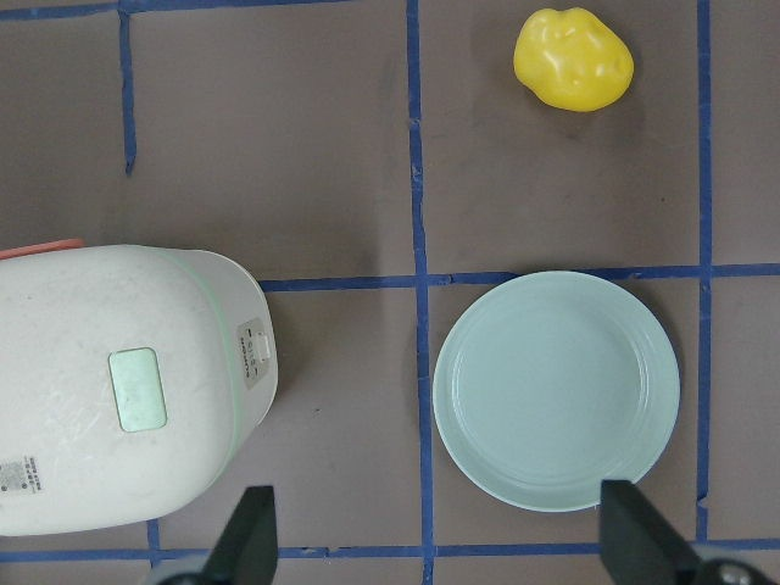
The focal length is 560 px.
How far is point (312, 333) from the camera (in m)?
0.488
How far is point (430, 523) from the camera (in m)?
0.498
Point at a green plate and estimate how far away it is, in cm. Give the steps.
Position in the image: (556, 378)
Opposite edges: (449, 452), (662, 329)
Span in pixels = √((662 − 449)² + (452 − 329)²) = 246 px
Actual span ≈ 20.3 cm
Distance from the camera = focal length × actual span ÷ span in pixels = 560 × 20.3 ÷ 246 = 46.2 cm
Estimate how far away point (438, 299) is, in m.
0.483
